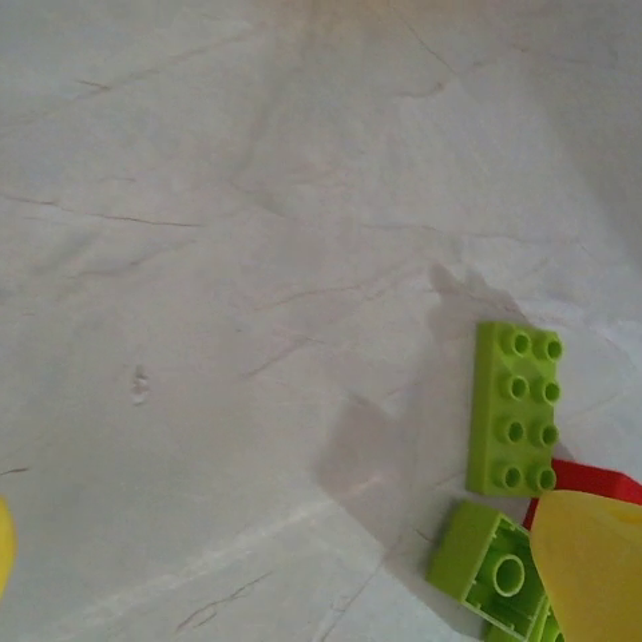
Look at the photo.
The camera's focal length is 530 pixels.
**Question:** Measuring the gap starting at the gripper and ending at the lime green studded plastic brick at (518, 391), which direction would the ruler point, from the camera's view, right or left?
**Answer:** Right

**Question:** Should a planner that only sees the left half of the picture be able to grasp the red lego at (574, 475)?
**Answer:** No

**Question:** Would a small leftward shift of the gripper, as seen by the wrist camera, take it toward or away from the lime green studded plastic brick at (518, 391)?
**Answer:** Away from

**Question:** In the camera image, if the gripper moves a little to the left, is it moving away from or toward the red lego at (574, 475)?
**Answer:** Away from

